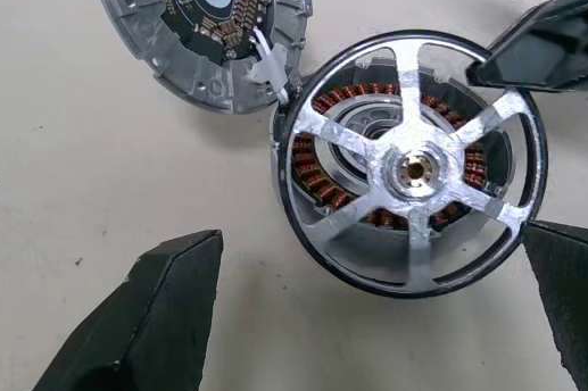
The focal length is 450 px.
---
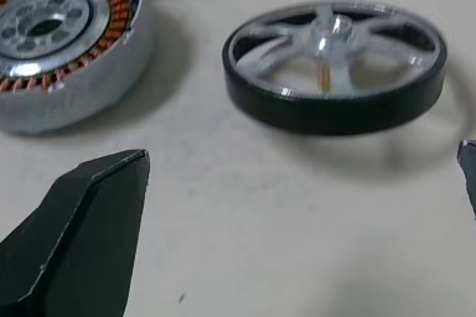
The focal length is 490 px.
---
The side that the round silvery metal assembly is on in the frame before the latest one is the right.
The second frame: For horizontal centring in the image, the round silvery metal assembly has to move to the left.
